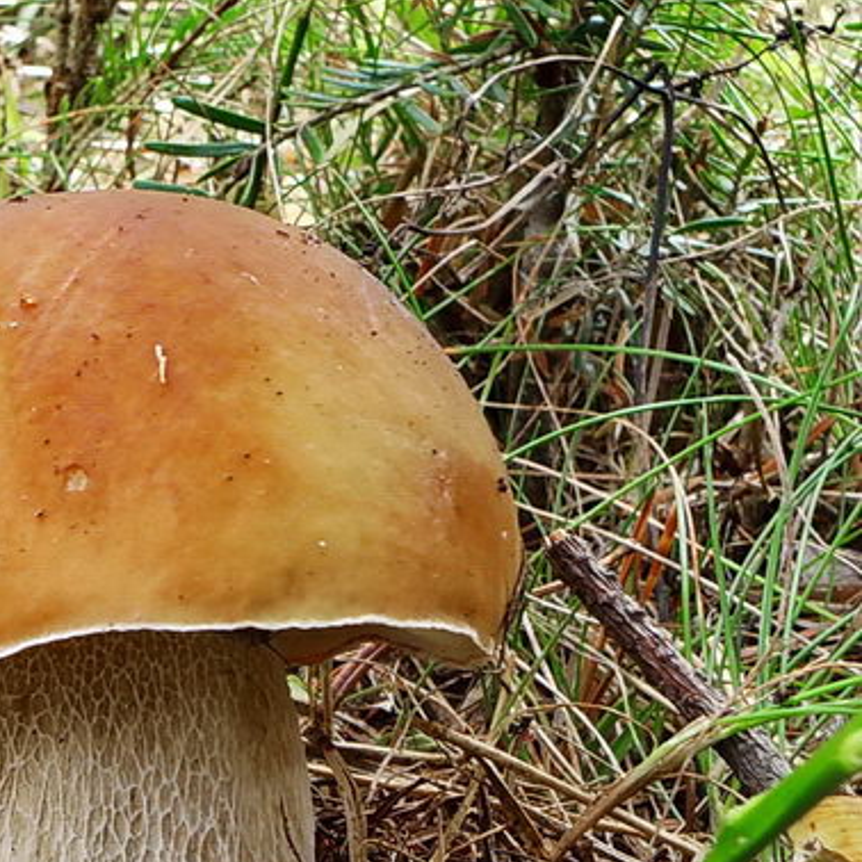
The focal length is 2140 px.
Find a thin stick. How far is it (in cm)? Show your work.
Position in the image: (662, 660)
Edges: (550, 541), (776, 783)
Apparent size = √((776 − 550)² + (783 − 541)²) = 331 px
Physical size ≈ 4.9 cm
Depth = focal length × physical size / apparent size = 2140 × 4.9 / 331 = 31.7 cm
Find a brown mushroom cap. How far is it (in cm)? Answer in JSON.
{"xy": [51, 452], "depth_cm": 25.6}
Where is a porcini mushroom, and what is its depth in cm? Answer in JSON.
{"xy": [37, 685], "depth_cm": 28.8}
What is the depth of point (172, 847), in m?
0.292
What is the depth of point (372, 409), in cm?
26.5
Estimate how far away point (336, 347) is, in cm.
26.9
